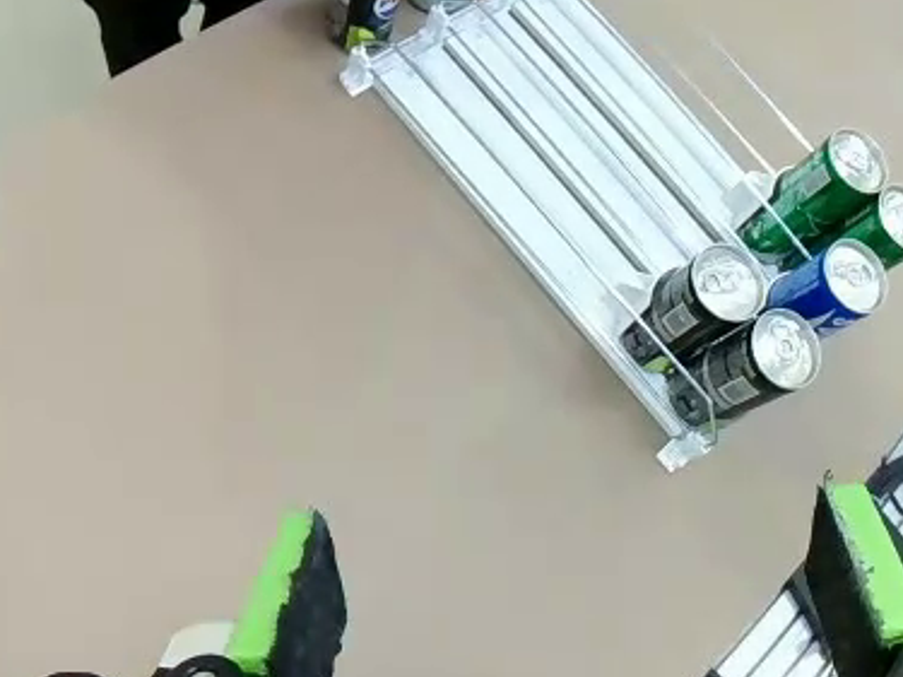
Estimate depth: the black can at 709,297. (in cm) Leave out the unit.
51.6
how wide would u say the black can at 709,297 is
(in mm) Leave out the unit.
51
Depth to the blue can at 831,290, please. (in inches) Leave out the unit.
20.8
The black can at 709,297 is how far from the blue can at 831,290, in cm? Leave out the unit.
8.5
